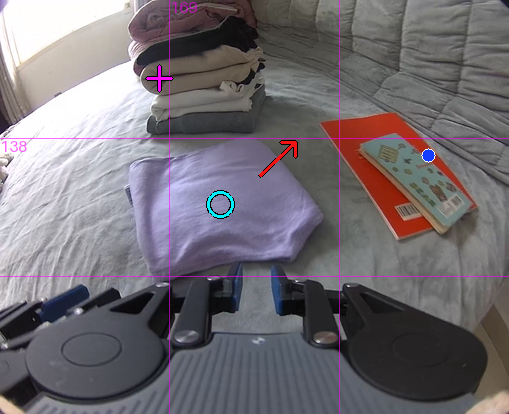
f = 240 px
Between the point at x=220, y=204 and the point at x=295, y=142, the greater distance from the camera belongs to the point at x=295, y=142.
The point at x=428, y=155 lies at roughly 28.1 cm from the camera.
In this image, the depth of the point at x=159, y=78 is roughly 33.7 cm.
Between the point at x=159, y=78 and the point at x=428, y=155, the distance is 45.3 cm.
